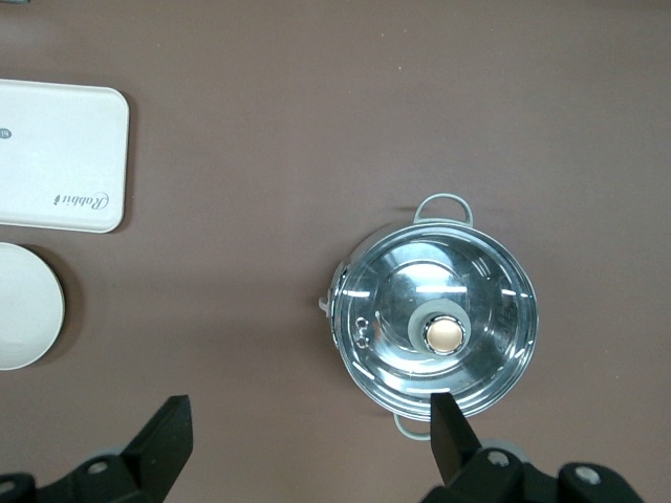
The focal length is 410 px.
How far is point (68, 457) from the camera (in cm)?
65.2
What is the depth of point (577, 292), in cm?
60.2
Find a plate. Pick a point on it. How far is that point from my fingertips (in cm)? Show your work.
Where the fingertips would meet: pixel (311, 400), depth ~ 16.4 cm
Plate: pixel (31, 293), depth ~ 63.1 cm
Forward = object depth - fingertip depth = 63.1 - 16.4 = 46.7 cm
Right of the fingertips ~ -47.0 cm
Down from the fingertips ~ 0.4 cm
Straight-line distance = sqrt(forward**2 + right**2 + down**2) = sqrt(46.7**2 + (-47.0)**2 + 0.4**2) = 66.3 cm
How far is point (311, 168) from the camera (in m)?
0.609
